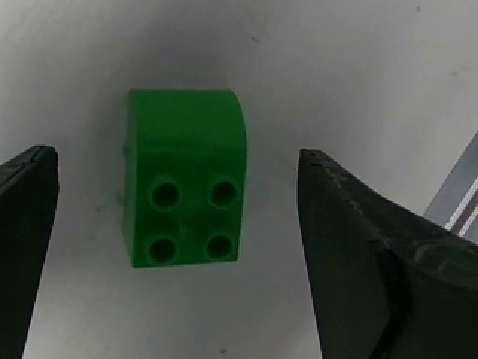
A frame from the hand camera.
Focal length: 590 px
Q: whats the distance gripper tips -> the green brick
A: roughly 0.4 inches
